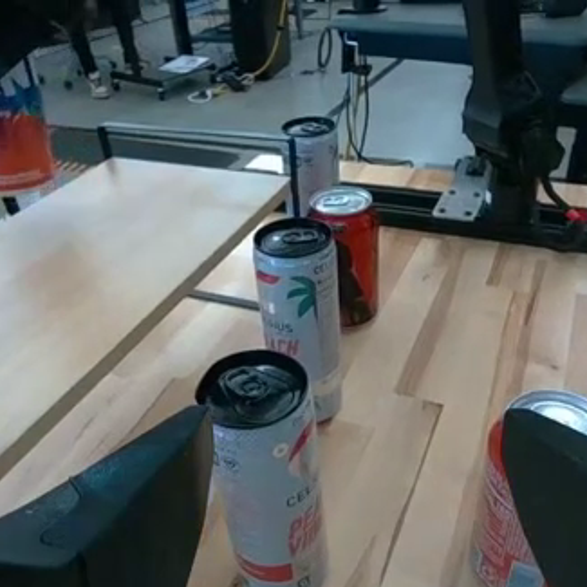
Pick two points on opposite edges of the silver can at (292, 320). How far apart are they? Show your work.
Physical size: about 5.4 cm
Edges: (262, 323), (337, 317)
Apparent size = sqrt((337 - 262)^2 + (323 - 317)^2) = 75 px
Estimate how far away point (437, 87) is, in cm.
383.4
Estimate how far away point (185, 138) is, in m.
3.395
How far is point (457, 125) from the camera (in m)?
3.283
